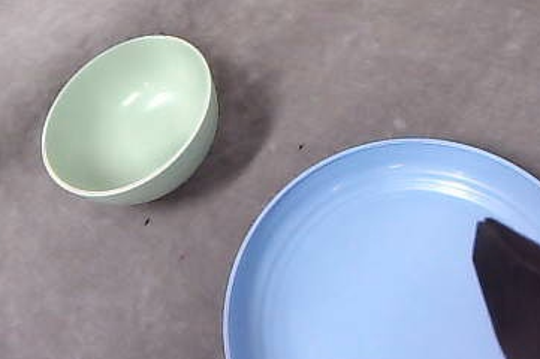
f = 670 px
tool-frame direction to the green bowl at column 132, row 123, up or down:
Down
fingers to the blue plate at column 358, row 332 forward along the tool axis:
0.19 m
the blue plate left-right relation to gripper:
Right
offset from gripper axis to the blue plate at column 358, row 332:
Right: 0.07 m / down: 0.19 m
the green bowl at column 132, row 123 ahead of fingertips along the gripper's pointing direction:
0.39 m
